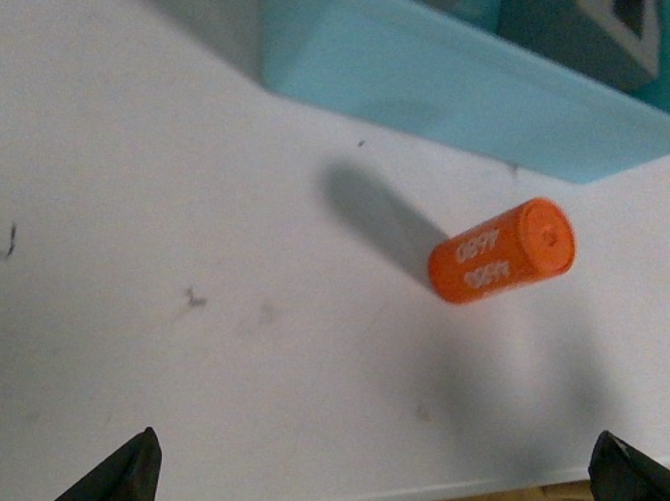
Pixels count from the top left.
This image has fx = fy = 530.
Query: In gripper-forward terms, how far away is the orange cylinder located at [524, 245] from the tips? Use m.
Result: approx. 0.187 m
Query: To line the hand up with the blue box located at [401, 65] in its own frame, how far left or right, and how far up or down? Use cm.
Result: right by 3.5 cm and up by 5.0 cm
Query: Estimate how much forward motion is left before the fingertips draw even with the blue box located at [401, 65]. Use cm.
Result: approx. 22.4 cm
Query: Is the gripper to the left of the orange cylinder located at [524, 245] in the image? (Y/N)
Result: Y
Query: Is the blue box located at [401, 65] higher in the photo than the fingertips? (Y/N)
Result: Y
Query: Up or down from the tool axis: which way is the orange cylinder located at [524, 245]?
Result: down
